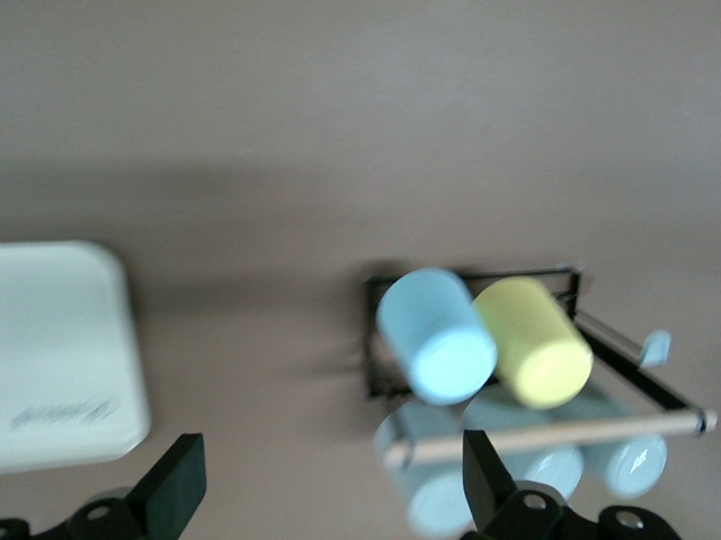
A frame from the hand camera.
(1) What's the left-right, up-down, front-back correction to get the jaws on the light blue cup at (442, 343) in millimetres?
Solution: 61 millimetres to the right, 7 millimetres up, 122 millimetres forward
